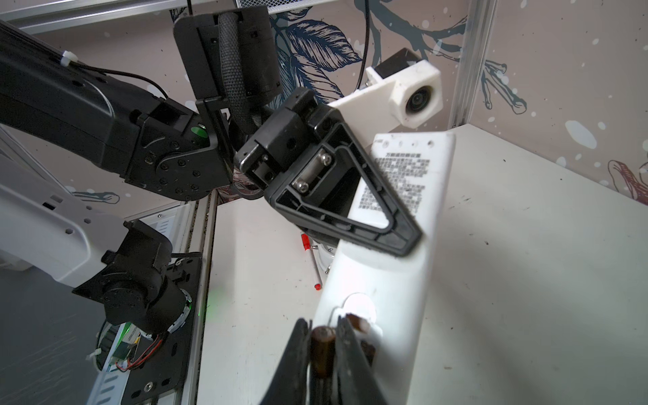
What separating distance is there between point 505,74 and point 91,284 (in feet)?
2.717

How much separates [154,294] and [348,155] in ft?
0.947

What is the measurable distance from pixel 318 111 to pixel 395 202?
0.070 m

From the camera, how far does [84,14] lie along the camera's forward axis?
0.354m

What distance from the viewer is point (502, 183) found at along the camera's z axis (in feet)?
1.460

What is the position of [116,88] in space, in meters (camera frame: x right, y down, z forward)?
(-0.162, -0.081, 0.178)

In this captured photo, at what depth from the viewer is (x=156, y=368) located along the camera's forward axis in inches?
11.42

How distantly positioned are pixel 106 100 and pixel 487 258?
46.3cm

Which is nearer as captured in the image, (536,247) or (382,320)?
(382,320)

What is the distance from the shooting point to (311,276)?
36.4 centimetres

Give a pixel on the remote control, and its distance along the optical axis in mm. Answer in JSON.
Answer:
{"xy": [392, 280], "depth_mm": 104}

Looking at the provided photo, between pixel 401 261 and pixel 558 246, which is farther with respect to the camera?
pixel 558 246

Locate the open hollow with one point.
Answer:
(358,323)

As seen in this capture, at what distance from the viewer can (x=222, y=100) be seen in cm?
18.0

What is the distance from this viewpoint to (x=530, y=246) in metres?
0.340

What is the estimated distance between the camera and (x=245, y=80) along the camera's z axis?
0.563 ft

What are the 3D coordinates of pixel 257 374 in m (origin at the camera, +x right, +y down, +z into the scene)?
(-0.080, 0.201, 0.278)

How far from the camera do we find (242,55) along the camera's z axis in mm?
163

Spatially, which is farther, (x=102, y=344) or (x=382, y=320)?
(x=102, y=344)
